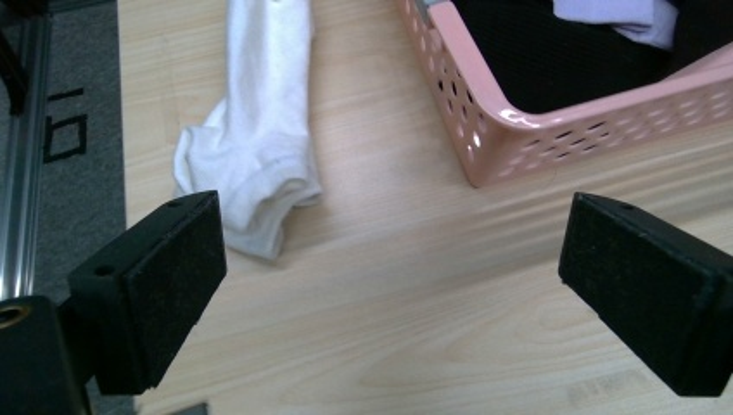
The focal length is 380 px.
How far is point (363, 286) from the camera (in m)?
0.201
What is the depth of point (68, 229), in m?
0.899
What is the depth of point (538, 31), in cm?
22.3
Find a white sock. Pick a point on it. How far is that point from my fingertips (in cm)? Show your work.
Where the fingertips would meet: at (400, 214), depth ≈ 11.2 cm
White sock: at (260, 121), depth ≈ 19.8 cm
Forward = object depth − fingertip depth = 19.8 − 11.2 = 8.6 cm
Right of the fingertips ≈ -6.6 cm
Down from the fingertips ≈ -4.7 cm
Total distance = √(forward² + right² + down²) = √(8.6² + (-6.6)² + (-4.7)²) = 11.8 cm
